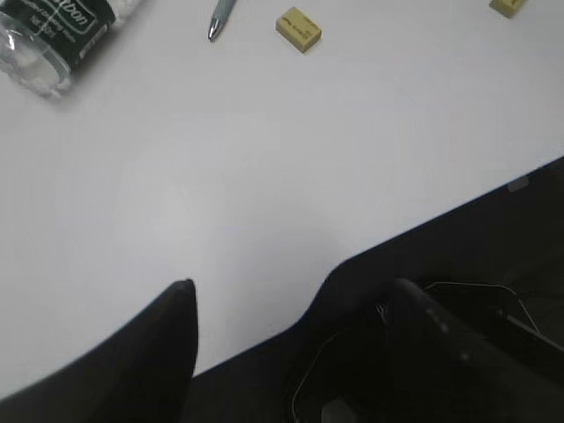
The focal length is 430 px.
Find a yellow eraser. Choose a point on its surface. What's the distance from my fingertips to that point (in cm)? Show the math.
Where the fingertips would meet: pixel (292, 323), depth ≈ 12.0 cm
Yellow eraser: pixel (294, 25), depth ≈ 34.7 cm
Forward = object depth - fingertip depth = 34.7 - 12.0 = 22.7 cm
Right of the fingertips ≈ 0.7 cm
Down from the fingertips ≈ -17.0 cm
Distance = √(forward² + right² + down²) = √(22.7² + 0.7² + (-17.0)²) = 28.4 cm
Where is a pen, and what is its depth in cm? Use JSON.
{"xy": [218, 15], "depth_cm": 34.9}
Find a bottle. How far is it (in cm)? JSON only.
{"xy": [48, 35], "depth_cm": 29.1}
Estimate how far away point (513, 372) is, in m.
0.075
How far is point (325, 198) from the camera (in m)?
0.321
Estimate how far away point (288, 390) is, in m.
0.915
